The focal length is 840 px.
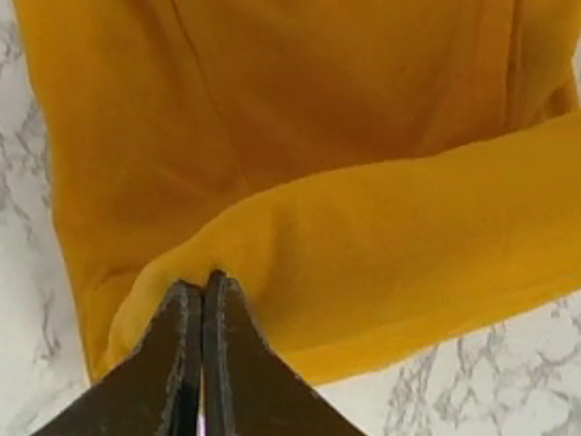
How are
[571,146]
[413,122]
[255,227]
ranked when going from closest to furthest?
[255,227]
[571,146]
[413,122]

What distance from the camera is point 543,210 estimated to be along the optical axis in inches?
7.01

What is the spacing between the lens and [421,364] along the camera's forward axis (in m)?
0.364

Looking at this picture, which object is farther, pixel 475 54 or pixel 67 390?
pixel 475 54

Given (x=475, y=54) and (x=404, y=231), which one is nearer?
(x=404, y=231)

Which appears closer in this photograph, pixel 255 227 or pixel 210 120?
pixel 255 227

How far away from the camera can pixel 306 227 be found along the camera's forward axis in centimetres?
15.9

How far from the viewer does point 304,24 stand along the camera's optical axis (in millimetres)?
307

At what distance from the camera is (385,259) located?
16.6 centimetres

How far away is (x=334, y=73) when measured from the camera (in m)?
0.315

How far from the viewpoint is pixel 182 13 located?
0.291 metres

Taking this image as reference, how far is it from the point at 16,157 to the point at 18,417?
0.096 m

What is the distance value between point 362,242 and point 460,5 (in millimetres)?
199

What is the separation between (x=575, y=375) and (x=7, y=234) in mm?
262

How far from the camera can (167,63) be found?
0.971 feet

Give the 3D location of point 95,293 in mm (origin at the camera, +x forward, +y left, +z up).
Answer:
(289, 68, -26)

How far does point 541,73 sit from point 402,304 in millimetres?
204

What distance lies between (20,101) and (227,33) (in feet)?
0.255

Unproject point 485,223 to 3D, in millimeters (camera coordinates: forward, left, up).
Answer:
(174, -39, -1)

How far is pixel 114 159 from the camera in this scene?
0.291 metres

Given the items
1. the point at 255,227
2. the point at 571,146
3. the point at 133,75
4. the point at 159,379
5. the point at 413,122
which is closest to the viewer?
the point at 159,379

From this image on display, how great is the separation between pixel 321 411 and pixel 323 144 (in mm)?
235

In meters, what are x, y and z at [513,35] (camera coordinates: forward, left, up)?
(0.339, -0.088, 0.073)
